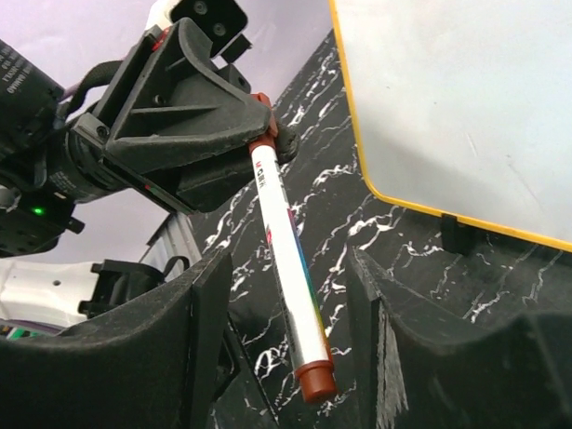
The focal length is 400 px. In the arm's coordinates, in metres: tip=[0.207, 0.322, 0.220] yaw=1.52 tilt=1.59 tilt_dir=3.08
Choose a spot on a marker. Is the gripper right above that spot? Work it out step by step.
Marker: at (311, 352)
Going straight down, the gripper lands at: (499, 386)
Gap right in the picture ≈ 0.021 m (measured parallel to the ground, though from here the point appears left of the landing spot)
Gap up in the picture ≈ -0.044 m (measured parallel to the ground, though from here the point appears above the landing spot)
Picture right, in the arm's axes = (cos(yaw), sin(yaw)) = (cos(1.52), sin(1.52)) = (0.051, 0.999)
Picture up, in the arm's axes = (-sin(yaw), cos(yaw)) = (-0.999, 0.051)
Move = gap right × picture right + gap up × picture up = 0.021 × (0.051, 0.999) + (-0.044) × (-0.999, 0.051) = (0.045, 0.019) m
Target = tip + move = (0.207, 0.322) + (0.045, 0.019) = (0.252, 0.341) m
Distance to move = √(0.045² + 0.019²) = 0.049 m
Lined up (within 0.02 m)? 0.049 ≥ 0.02, so no
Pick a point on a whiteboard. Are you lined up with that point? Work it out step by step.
Whiteboard: at (525, 84)
Going straight down, the gripper lands at: (499, 386)
Gap right in the picture ≈ 0.100 m
Gap up in the picture ≈ 0.119 m
Picture right, in the arm's axes = (cos(yaw), sin(yaw)) = (cos(1.52), sin(1.52)) = (0.051, 0.999)
Picture up, in the arm's axes = (-sin(yaw), cos(yaw)) = (-0.999, 0.051)
Move = gap right × picture right + gap up × picture up = 0.100 × (0.051, 0.999) + 0.119 × (-0.999, 0.051) = (-0.114, 0.106) m
Target = tip + move = (0.207, 0.322) + (-0.114, 0.106) = (0.093, 0.428) m
Distance to move = √((-0.114)² + 0.106²) = 0.156 m
Lined up (within 0.02 m)? 0.156 ≥ 0.02, so no
